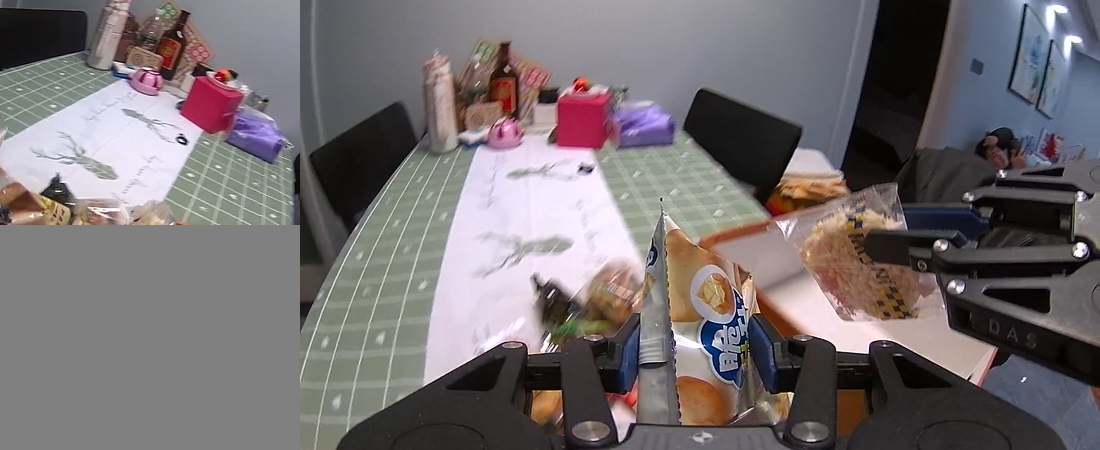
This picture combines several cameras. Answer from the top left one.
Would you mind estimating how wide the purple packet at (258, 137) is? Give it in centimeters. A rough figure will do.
roughly 15 cm
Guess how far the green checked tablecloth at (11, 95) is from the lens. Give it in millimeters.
roughly 721 mm
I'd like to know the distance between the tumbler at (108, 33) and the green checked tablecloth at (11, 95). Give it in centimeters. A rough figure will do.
roughly 39 cm
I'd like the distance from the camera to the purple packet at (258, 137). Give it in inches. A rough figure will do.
roughly 35 in
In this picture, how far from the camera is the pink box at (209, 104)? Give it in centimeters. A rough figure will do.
roughly 91 cm
